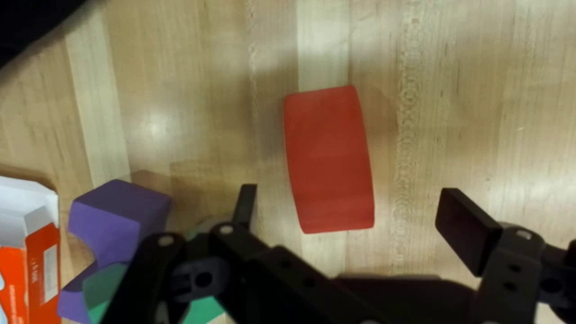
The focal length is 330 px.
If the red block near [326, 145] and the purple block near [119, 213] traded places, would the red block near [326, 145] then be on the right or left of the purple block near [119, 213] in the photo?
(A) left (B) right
A
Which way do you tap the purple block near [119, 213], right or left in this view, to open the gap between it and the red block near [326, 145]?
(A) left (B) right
A
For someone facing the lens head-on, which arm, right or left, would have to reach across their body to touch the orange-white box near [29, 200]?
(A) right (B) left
B
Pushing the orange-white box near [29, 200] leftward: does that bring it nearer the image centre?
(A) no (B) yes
A
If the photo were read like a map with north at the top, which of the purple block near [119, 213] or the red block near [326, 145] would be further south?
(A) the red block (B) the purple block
B
